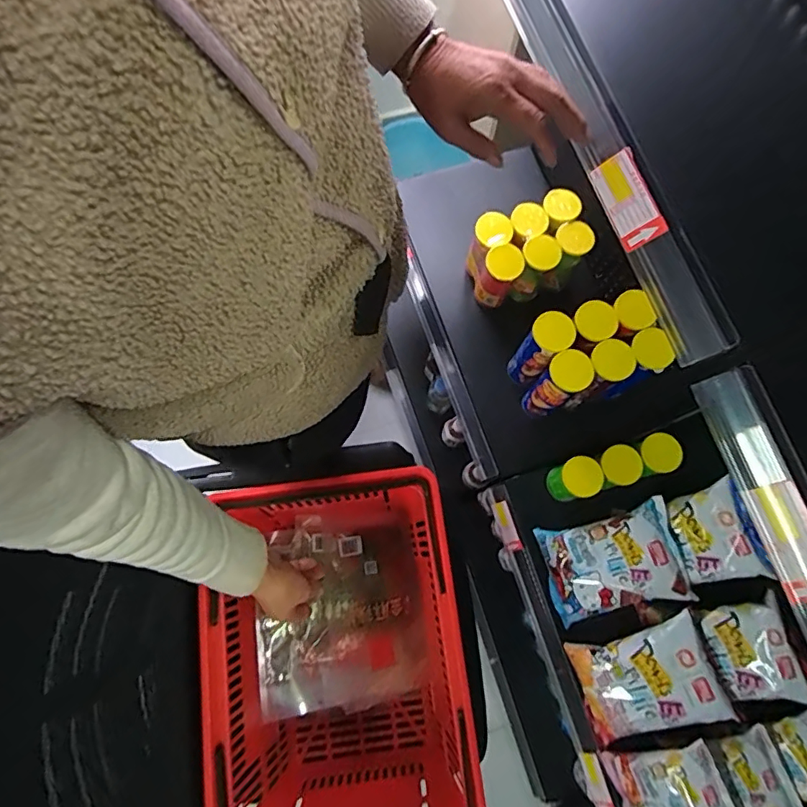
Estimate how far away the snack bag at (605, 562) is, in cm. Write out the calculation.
Opposite edges: (548, 584), (678, 549)
Actual span parallel to the image plane ≈ 23.6 cm
Span in the image = sqrt((678 - 548)^2 + (584 - 549)^2) = 135 px
Focal length ≈ 520 px
Distance from the camera = focal length * actual span / span in the image = 520 * 23.6 / 135 = 90.9 cm
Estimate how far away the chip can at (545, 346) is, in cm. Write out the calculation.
Opposite edges: (508, 374), (571, 318)
Actual span parallel to the image plane ≈ 15.2 cm
Span in the image = sqrt((571 - 508)^2 + (374 - 318)^2) = 84 px
Distance from the camera = focal length * actual span / span in the image = 520 * 15.2 / 84 = 94.1 cm
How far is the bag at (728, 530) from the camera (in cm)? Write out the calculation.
Opposite edges: (725, 475), (772, 579)
Actual span parallel to the image plane ≈ 19.3 cm
Span in the image = sqrt((772 - 725)^2 + (579 - 475)^2) = 114 px
Distance from the camera = focal length * actual span / span in the image = 520 * 19.3 / 114 = 88.0 cm
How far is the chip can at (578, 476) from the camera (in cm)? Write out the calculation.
Opposite edges: (545, 479), (605, 479)
Actual span parallel to the image plane ≈ 10.7 cm
Span in the image = 605 - 545 = 60 px
Distance from the camera = focal length * actual span / span in the image = 520 * 10.7 / 60 = 92.7 cm
